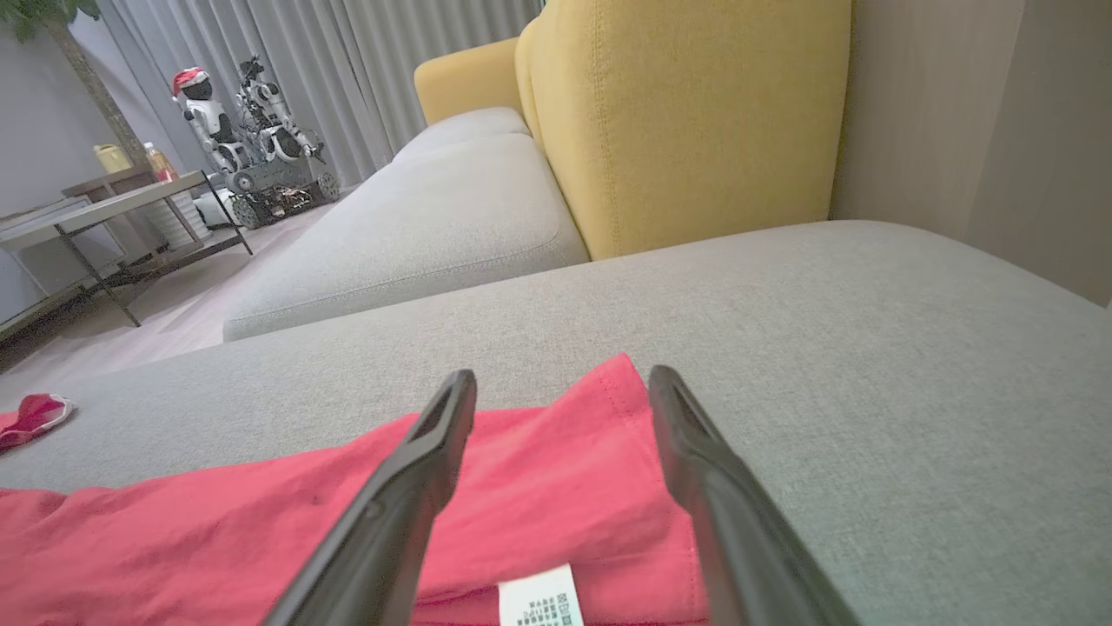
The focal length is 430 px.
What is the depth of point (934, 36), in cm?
37.9
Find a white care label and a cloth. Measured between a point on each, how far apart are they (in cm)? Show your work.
White care label: pixel (539, 601), depth ≈ 14.1 cm
Cloth: pixel (179, 549), depth ≈ 18.0 cm
Difference in the image plane ≈ 15.8 cm
Depth difference = 18.0 - 14.1 = 3.9 cm
Straight-line distance = √(difference in the image plane² + depth difference²) = √(15.8² + 3.9²) = 16.3 cm
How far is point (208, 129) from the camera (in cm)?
285.4
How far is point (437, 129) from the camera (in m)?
2.038
